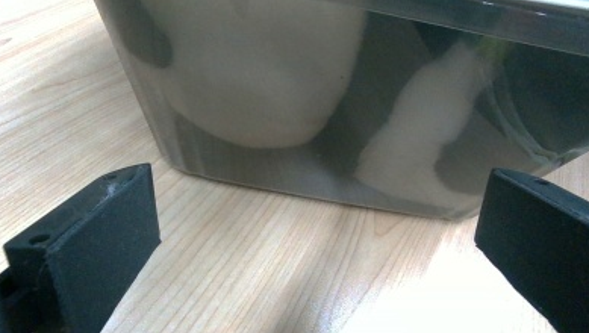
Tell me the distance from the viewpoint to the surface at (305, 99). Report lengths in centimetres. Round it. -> 11
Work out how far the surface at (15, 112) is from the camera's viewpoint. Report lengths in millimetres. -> 192
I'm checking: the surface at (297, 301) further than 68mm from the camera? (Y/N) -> Y
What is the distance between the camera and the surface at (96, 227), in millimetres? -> 63
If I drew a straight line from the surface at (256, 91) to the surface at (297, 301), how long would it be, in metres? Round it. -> 0.10
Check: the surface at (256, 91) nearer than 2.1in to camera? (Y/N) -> N
